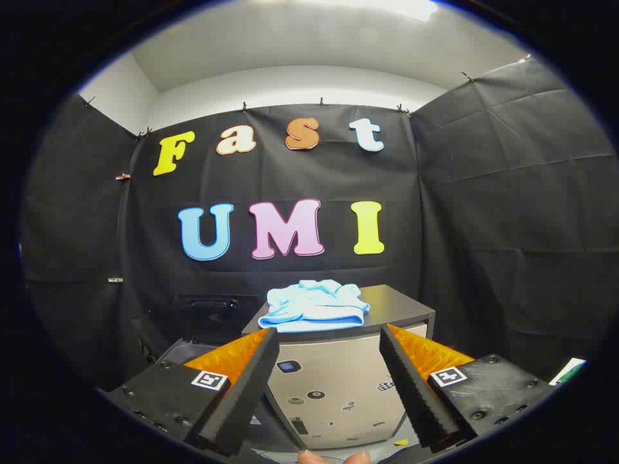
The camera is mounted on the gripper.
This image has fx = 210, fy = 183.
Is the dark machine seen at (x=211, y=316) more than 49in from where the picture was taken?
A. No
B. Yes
A
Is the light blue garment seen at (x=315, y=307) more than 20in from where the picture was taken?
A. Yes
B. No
B
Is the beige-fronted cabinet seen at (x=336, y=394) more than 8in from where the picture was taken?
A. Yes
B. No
A
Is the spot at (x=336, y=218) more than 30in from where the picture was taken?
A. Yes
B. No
A
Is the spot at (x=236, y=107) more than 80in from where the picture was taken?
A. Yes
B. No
B
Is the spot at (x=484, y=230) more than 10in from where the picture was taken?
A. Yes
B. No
A
